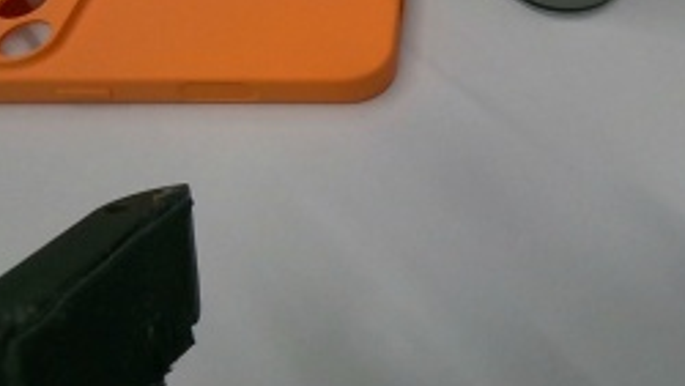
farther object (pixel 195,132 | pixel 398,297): pixel 195,132
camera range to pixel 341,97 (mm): 179
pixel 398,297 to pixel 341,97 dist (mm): 65
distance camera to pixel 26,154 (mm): 193
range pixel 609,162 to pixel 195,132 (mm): 121
